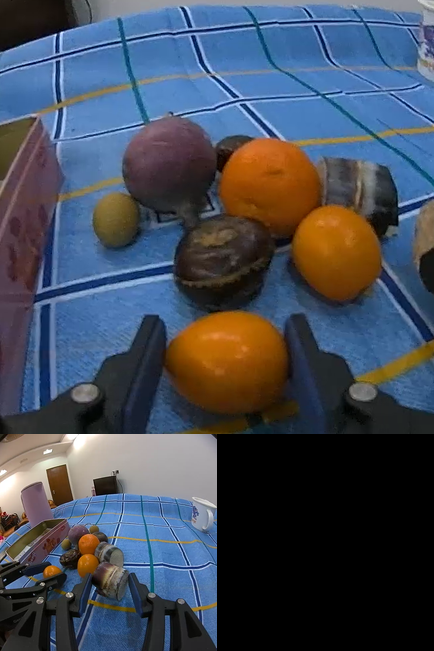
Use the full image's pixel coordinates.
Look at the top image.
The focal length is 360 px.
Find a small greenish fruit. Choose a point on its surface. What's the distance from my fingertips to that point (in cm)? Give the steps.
Where the fingertips would meet: at (223, 327), depth ≈ 13.1 cm
Small greenish fruit: at (116, 220), depth ≈ 17.0 cm
Ahead = object depth - fingertip depth = 17.0 - 13.1 = 3.9 cm
Right of the fingertips ≈ -5.3 cm
Down from the fingertips ≈ -4.1 cm
Total distance = √(ahead² + right² + down²) = √(3.9² + (-5.3)² + (-4.1)²) = 7.8 cm
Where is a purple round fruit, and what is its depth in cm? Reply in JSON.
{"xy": [170, 170], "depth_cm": 16.6}
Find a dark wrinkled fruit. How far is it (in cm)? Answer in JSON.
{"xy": [223, 261], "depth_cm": 13.9}
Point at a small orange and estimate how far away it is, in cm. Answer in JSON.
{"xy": [226, 370], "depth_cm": 10.0}
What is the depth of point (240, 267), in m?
0.137
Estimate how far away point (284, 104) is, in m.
0.287
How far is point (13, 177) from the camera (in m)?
0.156
